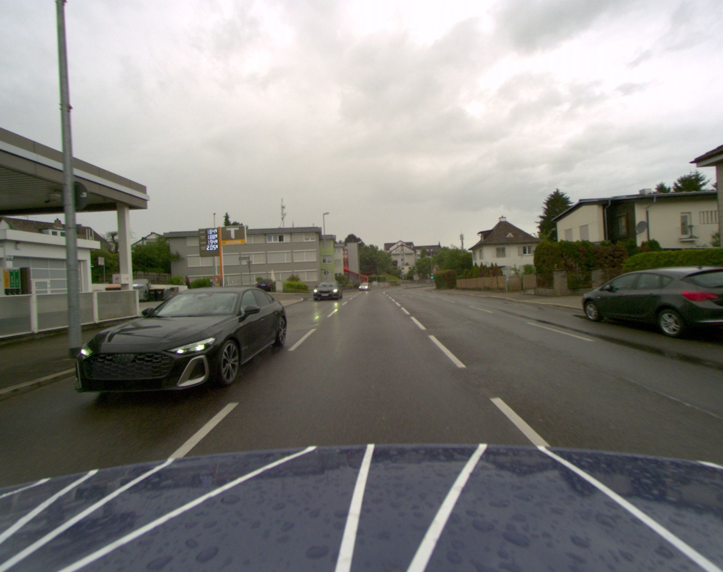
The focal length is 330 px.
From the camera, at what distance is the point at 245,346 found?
18.6 ft

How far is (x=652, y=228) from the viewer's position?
2524cm

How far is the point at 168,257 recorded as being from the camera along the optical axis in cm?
4933

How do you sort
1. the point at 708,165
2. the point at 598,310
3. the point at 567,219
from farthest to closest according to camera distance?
the point at 567,219 > the point at 708,165 > the point at 598,310

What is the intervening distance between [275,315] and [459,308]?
1048 cm

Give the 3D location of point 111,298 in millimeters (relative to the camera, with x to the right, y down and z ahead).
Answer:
(-8490, 417, 11587)

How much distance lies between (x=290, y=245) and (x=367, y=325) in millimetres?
44498

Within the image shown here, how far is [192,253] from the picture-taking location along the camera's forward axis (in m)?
52.0

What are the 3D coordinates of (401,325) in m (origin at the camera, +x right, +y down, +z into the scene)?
(1.37, 1.31, 11.16)

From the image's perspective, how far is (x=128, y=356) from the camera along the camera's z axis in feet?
13.9

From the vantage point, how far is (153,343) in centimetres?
455

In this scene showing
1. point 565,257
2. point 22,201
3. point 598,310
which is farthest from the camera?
point 565,257

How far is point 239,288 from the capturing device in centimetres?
4344

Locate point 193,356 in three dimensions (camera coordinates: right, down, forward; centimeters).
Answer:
(-221, 92, 446)

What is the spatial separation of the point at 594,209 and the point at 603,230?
84.7 inches

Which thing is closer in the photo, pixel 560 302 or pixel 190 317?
pixel 190 317

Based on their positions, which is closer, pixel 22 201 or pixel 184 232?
pixel 22 201

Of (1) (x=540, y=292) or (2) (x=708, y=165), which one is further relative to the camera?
(1) (x=540, y=292)

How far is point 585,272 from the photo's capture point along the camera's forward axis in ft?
61.9

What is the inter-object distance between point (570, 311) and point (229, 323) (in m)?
12.7

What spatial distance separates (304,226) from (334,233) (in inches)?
442

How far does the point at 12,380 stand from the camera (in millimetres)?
5741

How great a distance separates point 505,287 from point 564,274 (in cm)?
806
